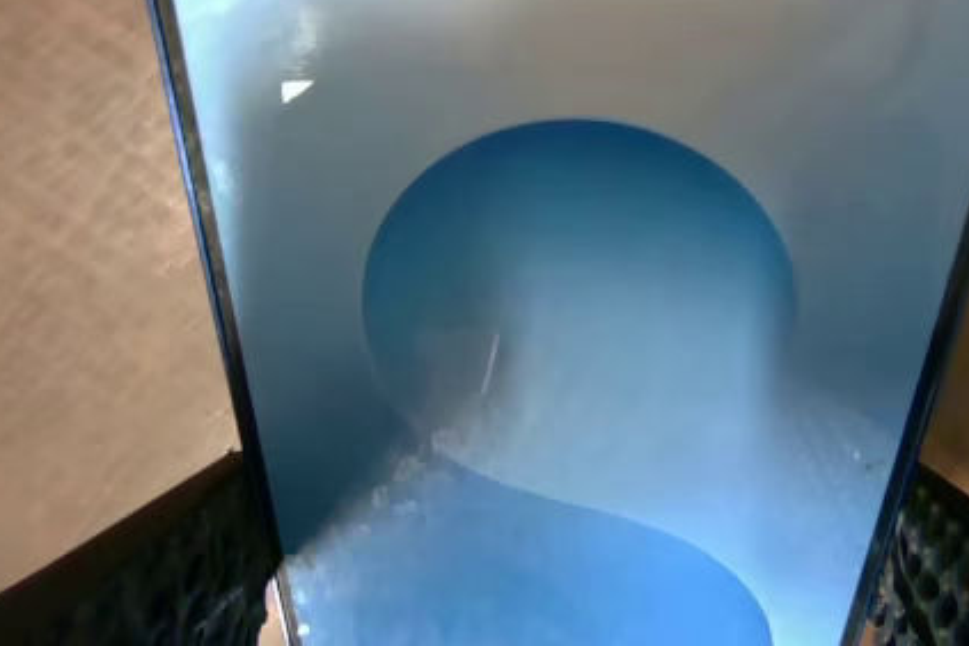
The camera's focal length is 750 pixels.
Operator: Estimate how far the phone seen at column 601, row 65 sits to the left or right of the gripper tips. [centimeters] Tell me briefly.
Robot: Should be 0.3 cm right.
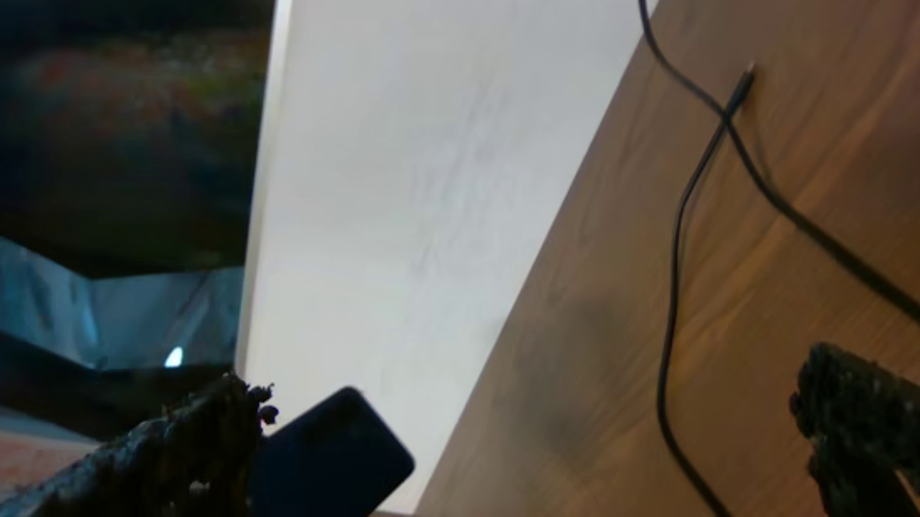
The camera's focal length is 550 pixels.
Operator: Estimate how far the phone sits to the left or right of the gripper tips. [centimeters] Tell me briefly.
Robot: Should be 11.4 cm left.
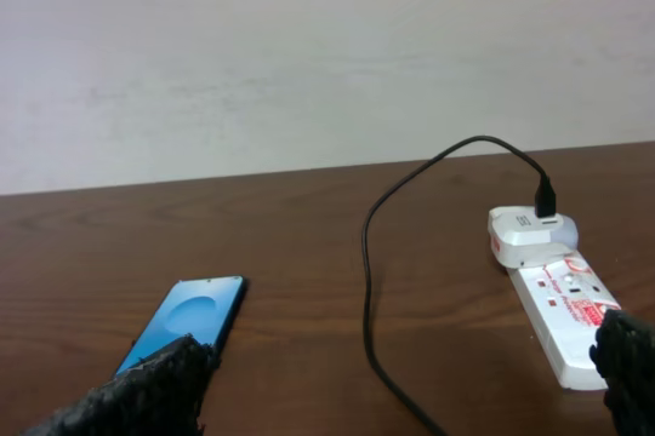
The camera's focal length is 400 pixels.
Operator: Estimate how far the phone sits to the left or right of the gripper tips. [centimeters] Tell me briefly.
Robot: Should be 16.6 cm left.
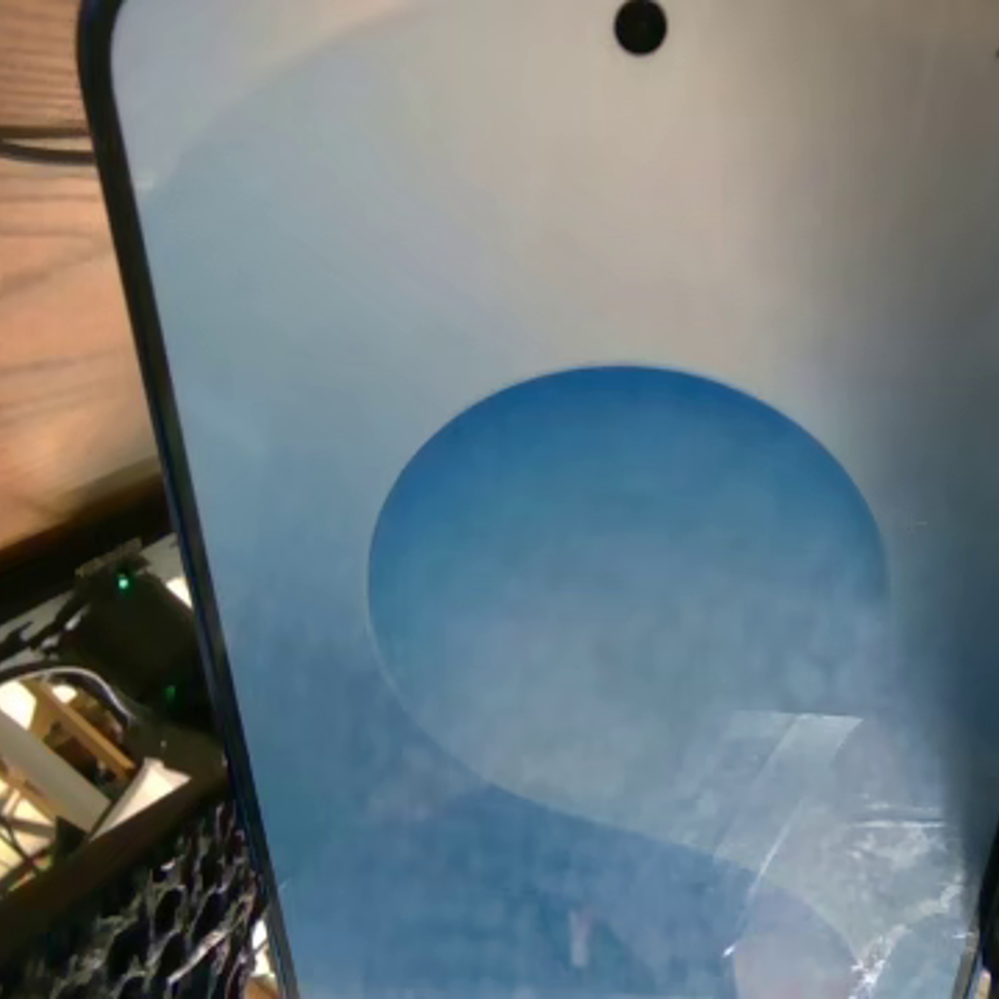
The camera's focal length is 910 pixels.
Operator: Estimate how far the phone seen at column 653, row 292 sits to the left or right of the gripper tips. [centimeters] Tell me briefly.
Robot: Should be 0.3 cm right.
